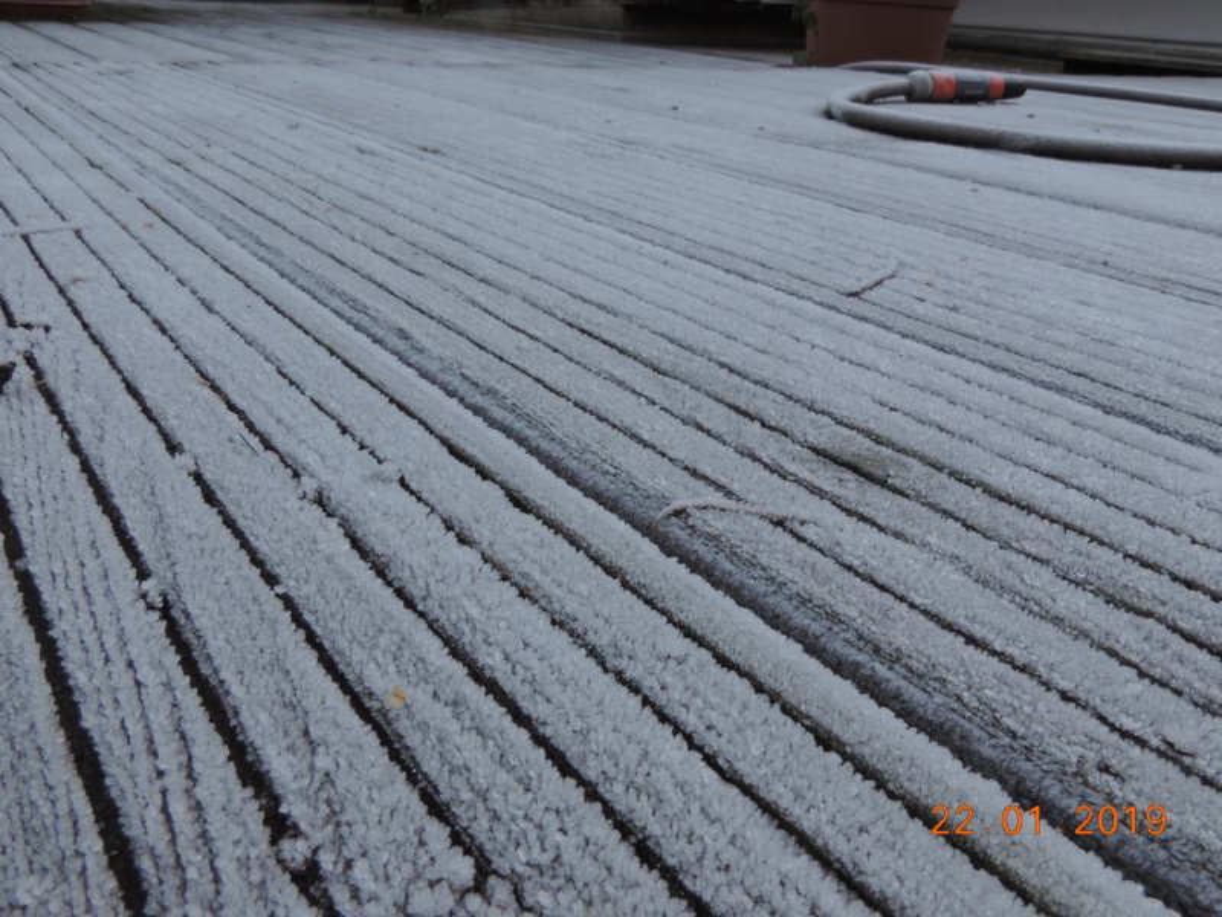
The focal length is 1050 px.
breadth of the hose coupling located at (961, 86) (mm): 32
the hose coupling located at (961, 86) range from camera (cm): 108.1
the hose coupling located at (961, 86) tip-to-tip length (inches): 4.7
